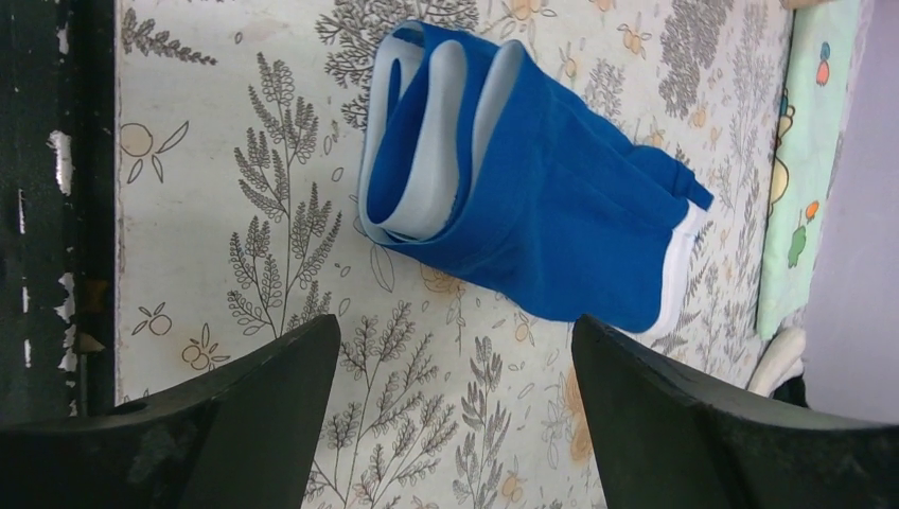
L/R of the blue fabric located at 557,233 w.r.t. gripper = right
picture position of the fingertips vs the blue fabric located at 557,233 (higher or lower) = lower
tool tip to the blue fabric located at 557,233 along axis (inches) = 2.3
